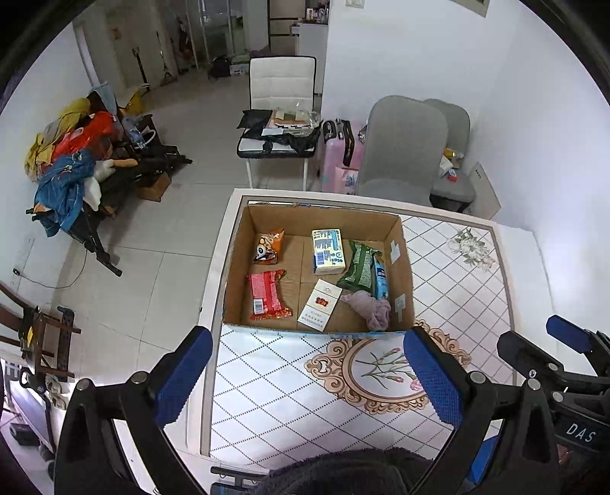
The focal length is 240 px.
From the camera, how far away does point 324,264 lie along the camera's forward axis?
0.491 metres

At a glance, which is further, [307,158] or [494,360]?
[307,158]

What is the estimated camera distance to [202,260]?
4.358ft

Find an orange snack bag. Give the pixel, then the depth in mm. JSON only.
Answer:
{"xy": [268, 246], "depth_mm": 502}

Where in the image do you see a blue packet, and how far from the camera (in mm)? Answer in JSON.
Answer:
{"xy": [380, 277], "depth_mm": 492}

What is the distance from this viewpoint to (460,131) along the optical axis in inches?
41.86

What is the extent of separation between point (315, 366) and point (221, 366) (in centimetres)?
19.7

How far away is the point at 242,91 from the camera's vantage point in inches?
93.95

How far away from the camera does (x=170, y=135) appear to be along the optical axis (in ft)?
6.386

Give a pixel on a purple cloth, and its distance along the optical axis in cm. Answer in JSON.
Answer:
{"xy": [371, 306], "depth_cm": 43.6}

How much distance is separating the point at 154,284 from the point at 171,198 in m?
0.701

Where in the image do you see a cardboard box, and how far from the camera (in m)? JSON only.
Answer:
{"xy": [266, 219], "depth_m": 0.516}

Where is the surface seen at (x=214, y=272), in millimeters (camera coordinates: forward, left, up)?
(526, 222, -31)

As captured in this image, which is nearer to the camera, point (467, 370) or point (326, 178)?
point (467, 370)

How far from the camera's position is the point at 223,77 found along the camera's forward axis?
2686 millimetres

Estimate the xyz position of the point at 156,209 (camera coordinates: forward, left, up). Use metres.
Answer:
(1.497, 1.151, 0.383)

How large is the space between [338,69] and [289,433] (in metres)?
1.522

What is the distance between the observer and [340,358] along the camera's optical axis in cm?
45.3

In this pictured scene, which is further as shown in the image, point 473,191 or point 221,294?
point 473,191

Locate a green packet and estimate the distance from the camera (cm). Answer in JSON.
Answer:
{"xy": [358, 264], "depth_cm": 48.6}

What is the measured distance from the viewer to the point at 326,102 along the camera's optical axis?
1165 mm

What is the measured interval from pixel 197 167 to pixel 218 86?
1946 mm

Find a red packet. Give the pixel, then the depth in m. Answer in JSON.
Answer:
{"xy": [265, 295], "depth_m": 0.467}
